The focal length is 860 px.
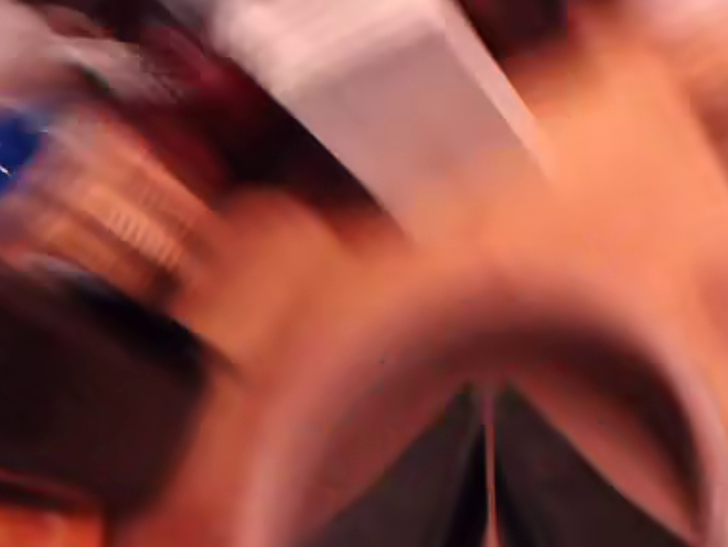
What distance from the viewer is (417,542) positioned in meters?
0.09

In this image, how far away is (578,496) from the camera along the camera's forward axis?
94 mm

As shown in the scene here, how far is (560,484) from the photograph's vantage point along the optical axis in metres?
0.10

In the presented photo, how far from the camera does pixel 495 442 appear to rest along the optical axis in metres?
0.11

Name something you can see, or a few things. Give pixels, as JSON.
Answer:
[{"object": "dark blurred mass", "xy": [6, 364]}, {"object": "box", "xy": [388, 77]}]

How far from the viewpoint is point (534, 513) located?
9.2 centimetres
